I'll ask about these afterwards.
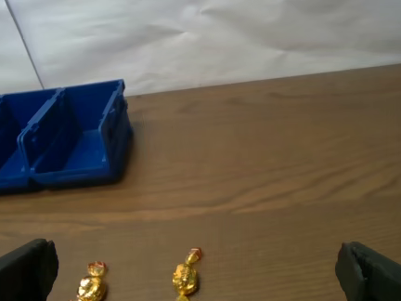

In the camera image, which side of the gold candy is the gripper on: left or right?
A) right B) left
A) right
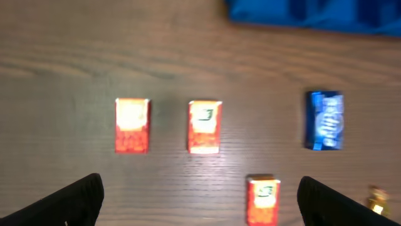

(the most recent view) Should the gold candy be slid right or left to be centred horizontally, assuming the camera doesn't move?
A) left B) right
A) left
